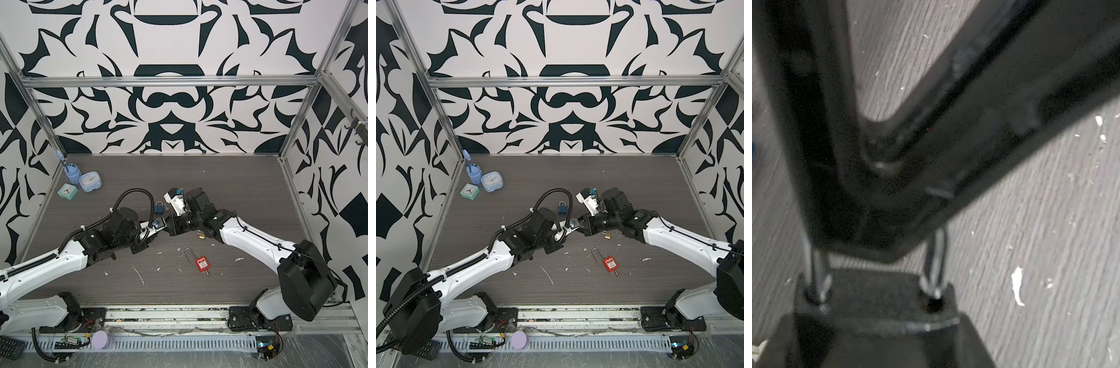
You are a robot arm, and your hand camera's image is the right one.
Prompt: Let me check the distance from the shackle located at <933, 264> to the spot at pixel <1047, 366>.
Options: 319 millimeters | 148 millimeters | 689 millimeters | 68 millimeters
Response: 148 millimeters

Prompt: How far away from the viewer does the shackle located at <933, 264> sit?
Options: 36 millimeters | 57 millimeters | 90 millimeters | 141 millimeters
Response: 90 millimeters

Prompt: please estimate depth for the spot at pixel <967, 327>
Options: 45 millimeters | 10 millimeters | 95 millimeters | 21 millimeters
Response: 95 millimeters

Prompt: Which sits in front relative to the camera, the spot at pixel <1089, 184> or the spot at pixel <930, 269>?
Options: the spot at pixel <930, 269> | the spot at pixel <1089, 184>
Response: the spot at pixel <930, 269>

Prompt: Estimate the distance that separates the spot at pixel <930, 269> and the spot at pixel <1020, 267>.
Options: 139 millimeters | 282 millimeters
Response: 139 millimeters

